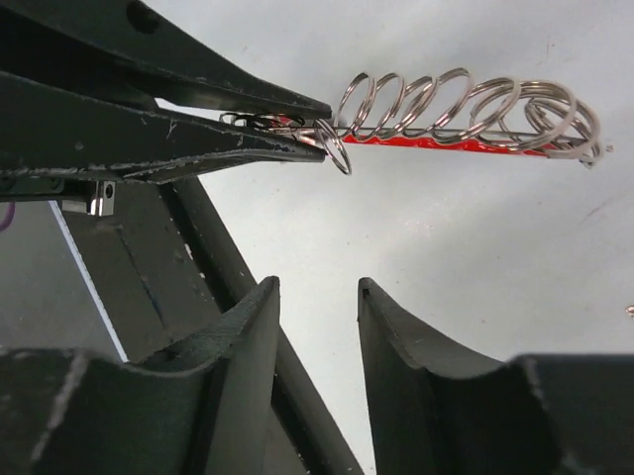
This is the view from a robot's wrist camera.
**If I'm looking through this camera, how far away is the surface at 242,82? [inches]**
5 inches.

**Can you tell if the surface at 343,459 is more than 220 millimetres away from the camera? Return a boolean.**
True

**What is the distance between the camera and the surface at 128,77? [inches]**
About 4 inches from the camera.

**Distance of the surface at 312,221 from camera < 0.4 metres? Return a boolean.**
True

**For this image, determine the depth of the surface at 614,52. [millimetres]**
About 218 millimetres from the camera.

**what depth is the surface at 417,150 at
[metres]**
Estimated at 0.26 metres.

